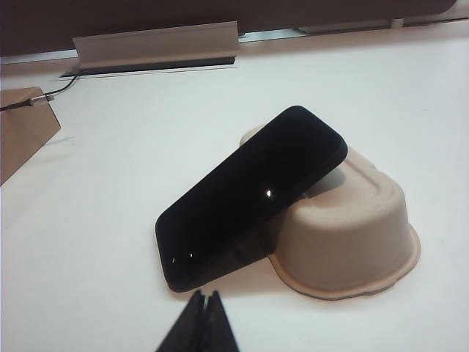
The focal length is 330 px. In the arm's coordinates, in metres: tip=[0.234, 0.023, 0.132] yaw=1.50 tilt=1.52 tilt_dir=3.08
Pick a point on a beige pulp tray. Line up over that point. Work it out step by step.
Beige pulp tray: pixel (348, 227)
Going straight down, the gripper lands: below the picture
Offset right in the picture ~ 0.070 m
Offset up in the picture ~ 0.100 m
Picture right, in the arm's axes = (cos(yaw), sin(yaw)) = (cos(1.50), sin(1.50)) = (0.071, 0.997)
Picture up, in the arm's axes = (-sin(yaw), cos(yaw)) = (-0.997, 0.071)
Move = offset right * picture right + offset up * picture up = 0.070 * (0.071, 0.997) + 0.100 * (-0.997, 0.071) = (-0.095, 0.077) m
Goal = tip + move = (0.234, 0.023) + (-0.095, 0.077) = (0.139, 0.100) m
Distance to move = sqrt((-0.095)**2 + 0.077**2) = 0.122 m
Lined up before the move (within 0.02 m)? 0.122 >= 0.02, so no
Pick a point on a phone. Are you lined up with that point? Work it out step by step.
Phone: pixel (249, 192)
Going straight down, the gripper lands: below the picture
Offset right in the picture ~ 0.007 m
Offset up in the picture ~ 0.139 m
Picture right, in the arm's axes = (cos(yaw), sin(yaw)) = (cos(1.50), sin(1.50)) = (0.071, 0.997)
Picture up, in the arm's axes = (-sin(yaw), cos(yaw)) = (-0.997, 0.071)
Move = offset right * picture right + offset up * picture up = 0.007 * (0.071, 0.997) + 0.139 * (-0.997, 0.071) = (-0.138, 0.017) m
Goal = tip + move = (0.234, 0.023) + (-0.138, 0.017) = (0.096, 0.040) m
Distance to move = sqrt((-0.138)**2 + 0.017**2) = 0.139 m
Lined up (within 0.02 m)? 0.139 >= 0.02, so no
